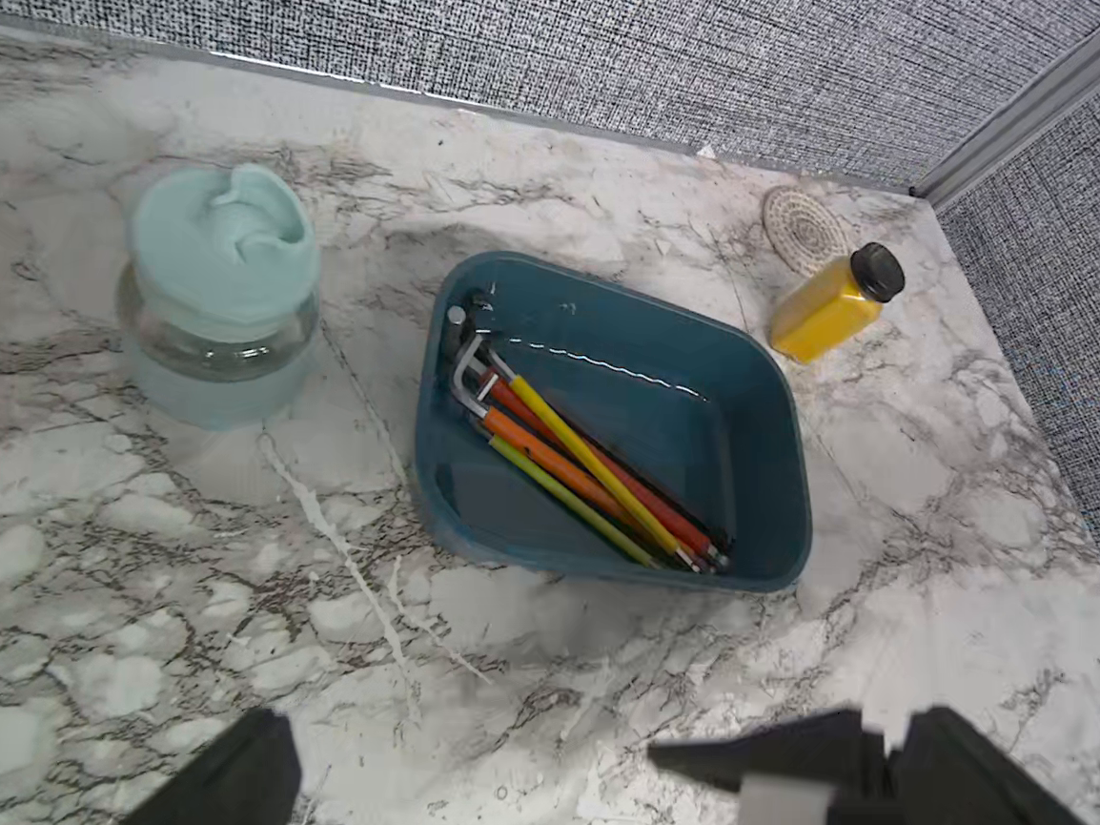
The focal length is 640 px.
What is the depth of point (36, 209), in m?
0.318
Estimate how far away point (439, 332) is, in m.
0.332
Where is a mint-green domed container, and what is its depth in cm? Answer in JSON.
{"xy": [220, 278], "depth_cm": 24.1}
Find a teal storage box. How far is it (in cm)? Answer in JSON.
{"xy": [665, 381], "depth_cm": 45.9}
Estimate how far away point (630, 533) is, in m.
0.389
